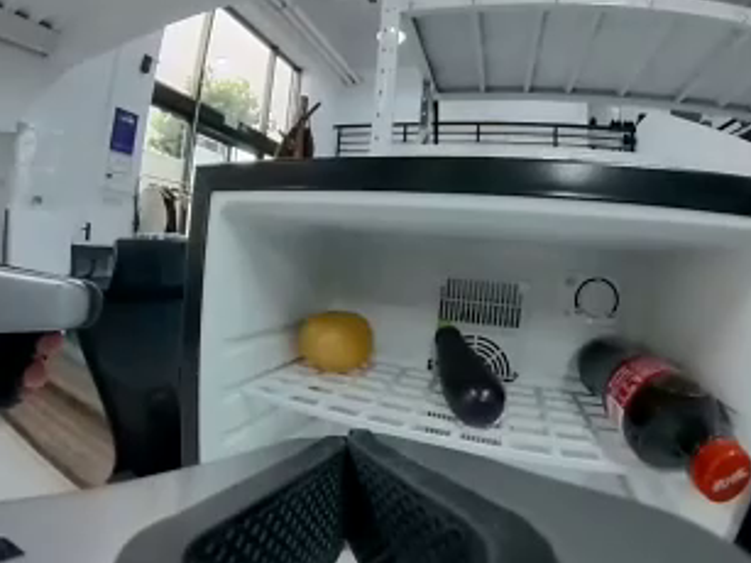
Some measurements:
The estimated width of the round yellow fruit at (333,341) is 0.073 m.
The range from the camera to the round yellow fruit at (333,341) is 0.329 m.
